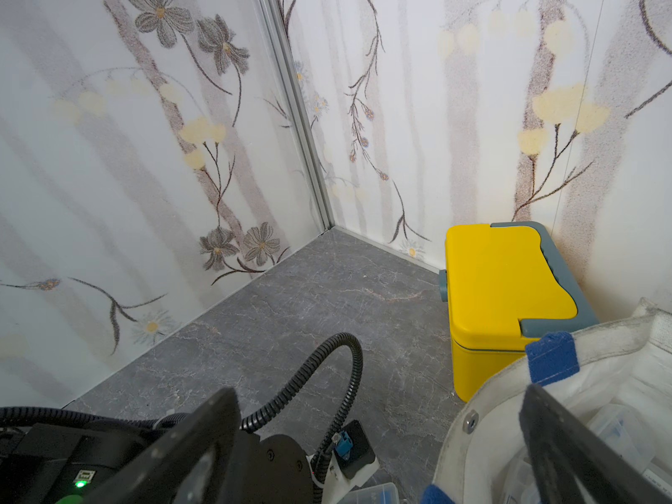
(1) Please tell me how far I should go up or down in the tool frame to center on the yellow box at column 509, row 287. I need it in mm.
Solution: down 124
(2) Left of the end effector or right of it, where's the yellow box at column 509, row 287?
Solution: right
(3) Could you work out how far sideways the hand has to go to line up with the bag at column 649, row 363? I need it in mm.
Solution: right 215
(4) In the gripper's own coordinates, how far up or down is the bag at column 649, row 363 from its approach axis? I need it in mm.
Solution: down 89
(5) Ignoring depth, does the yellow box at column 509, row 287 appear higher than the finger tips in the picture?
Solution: yes
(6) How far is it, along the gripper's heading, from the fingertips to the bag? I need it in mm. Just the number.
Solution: 99
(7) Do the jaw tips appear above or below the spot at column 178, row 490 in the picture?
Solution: above
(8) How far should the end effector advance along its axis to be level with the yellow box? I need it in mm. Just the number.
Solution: 246
